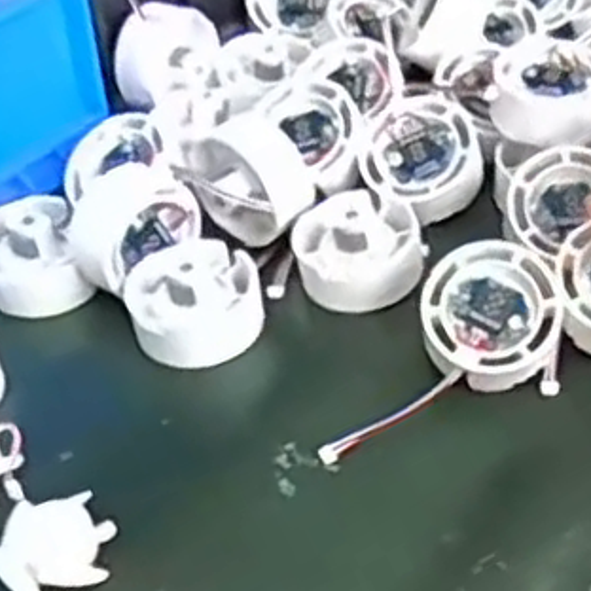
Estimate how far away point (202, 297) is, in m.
0.460
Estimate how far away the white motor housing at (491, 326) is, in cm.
44.7
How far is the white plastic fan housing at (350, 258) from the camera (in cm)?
48.8
